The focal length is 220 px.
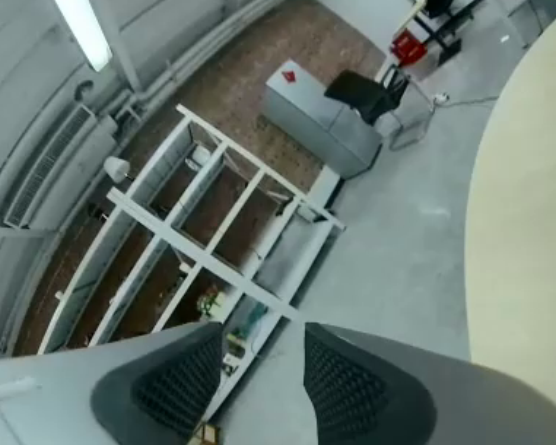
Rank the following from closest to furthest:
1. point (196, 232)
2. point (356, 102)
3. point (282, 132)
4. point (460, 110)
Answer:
point (460, 110)
point (356, 102)
point (196, 232)
point (282, 132)

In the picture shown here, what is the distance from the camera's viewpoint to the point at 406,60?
3264 mm

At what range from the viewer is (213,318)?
6.561 feet

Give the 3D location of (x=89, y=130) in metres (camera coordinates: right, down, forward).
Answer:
(-1.783, -0.874, 1.602)

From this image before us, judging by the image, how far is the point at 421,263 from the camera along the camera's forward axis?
119.2 centimetres

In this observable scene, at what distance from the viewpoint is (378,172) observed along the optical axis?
90.58 inches

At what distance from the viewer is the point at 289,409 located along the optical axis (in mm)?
1271

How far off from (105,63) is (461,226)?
8.581ft

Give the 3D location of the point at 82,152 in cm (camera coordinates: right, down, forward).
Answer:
(-183.6, -65.7, 159.5)

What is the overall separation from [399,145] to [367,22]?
3263mm

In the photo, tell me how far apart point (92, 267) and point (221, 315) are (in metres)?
1.31

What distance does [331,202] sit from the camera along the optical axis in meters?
2.98

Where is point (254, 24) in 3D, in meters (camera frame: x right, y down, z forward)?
(-0.340, -3.244, 2.861)

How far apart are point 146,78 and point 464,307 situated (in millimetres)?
3656

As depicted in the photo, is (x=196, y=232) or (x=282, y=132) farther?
(x=282, y=132)

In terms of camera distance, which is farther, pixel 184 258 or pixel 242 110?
pixel 242 110

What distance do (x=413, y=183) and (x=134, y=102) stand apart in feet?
9.34

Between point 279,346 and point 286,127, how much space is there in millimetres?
2471

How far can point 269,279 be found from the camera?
257.6 cm

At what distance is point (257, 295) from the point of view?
1940 millimetres

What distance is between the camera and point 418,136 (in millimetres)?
1944

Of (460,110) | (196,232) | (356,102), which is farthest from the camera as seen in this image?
(196,232)
